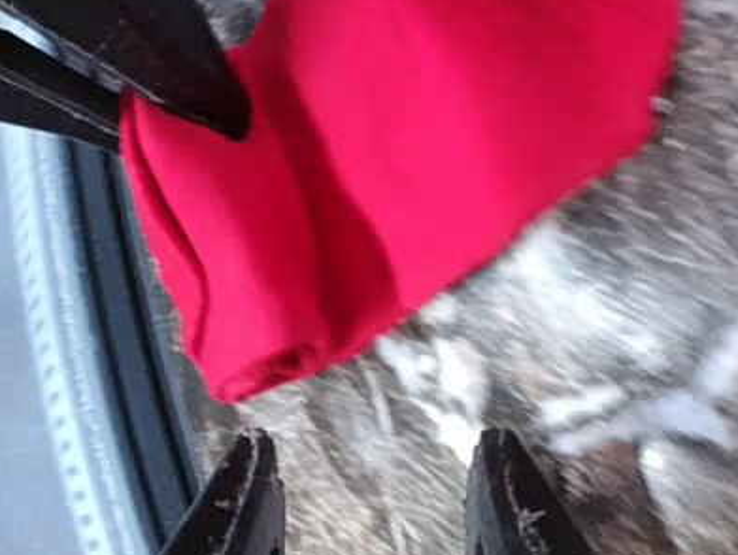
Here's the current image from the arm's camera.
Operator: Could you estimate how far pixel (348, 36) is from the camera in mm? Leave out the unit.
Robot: 118
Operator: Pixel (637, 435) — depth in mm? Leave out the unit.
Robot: 91
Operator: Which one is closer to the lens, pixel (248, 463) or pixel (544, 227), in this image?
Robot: pixel (248, 463)
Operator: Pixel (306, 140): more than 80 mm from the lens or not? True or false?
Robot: true
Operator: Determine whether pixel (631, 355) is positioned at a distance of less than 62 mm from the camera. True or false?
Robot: false
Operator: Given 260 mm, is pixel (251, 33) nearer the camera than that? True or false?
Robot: true
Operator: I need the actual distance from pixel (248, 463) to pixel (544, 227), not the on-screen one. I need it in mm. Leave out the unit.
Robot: 59
